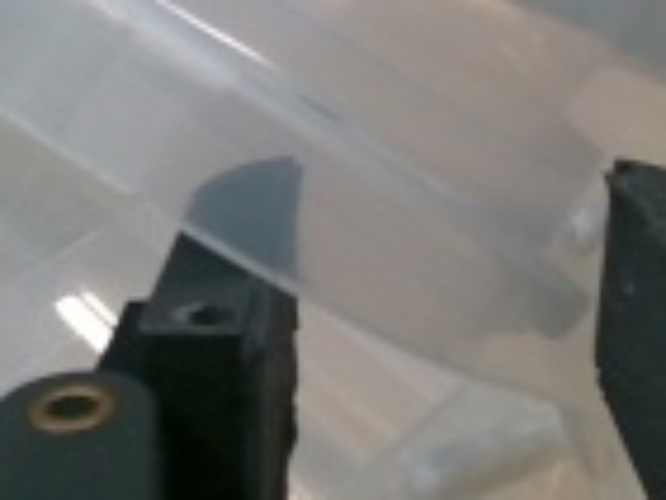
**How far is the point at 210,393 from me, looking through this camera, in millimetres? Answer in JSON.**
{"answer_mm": 76}

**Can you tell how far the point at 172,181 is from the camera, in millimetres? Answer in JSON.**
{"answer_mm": 89}

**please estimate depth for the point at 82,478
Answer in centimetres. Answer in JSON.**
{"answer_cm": 6.4}

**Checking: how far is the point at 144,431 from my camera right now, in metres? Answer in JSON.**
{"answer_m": 0.068}

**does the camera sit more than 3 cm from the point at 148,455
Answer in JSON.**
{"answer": true}

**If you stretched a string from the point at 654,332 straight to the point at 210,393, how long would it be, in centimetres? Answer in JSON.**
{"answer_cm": 3.8}

